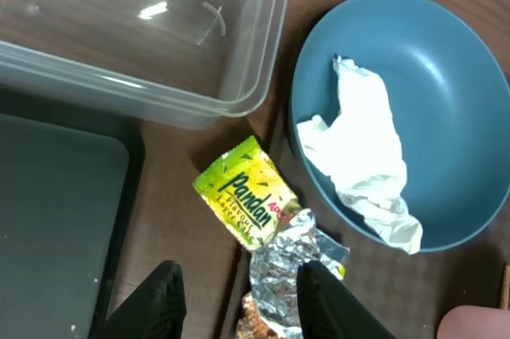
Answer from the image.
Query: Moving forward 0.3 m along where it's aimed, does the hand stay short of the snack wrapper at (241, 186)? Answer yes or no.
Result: No
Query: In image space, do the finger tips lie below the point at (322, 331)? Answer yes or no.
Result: No
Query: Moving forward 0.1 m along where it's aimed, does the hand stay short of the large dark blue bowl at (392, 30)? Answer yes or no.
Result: Yes
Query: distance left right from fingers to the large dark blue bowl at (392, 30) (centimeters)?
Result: 13.0 right
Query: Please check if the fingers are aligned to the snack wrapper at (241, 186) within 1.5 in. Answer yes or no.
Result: No
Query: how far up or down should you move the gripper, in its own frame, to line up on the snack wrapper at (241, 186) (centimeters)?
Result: 7.5 down
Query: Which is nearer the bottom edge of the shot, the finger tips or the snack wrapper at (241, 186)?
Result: The finger tips
